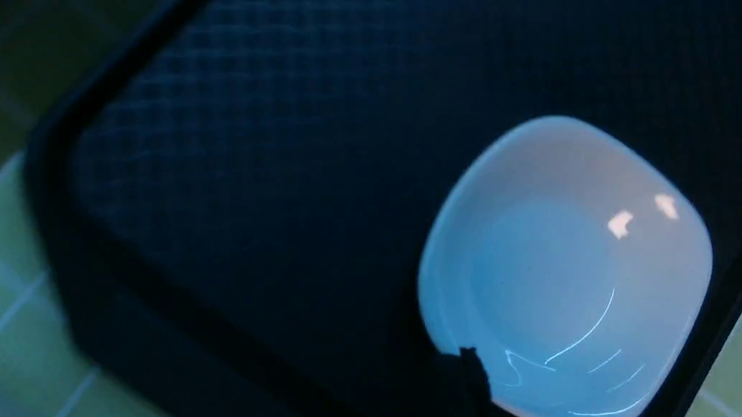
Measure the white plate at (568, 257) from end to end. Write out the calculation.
Actual span ≈ 12.5 cm
Edges: (444, 204), (681, 346)
Span in the image = √((681 - 444)² + (346 - 204)²) = 276 px
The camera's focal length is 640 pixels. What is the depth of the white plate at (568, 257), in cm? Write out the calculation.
Depth = focal length × actual span / span in the image = 640 × 12.5 / 276 = 29.0 cm
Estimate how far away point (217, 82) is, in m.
0.293
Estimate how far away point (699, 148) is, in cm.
34.9
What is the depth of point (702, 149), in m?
0.349
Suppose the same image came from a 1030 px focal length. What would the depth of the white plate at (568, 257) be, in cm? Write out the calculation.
Depth = focal length × actual span / span in the image = 1030 × 12.5 / 276 = 46.6 cm
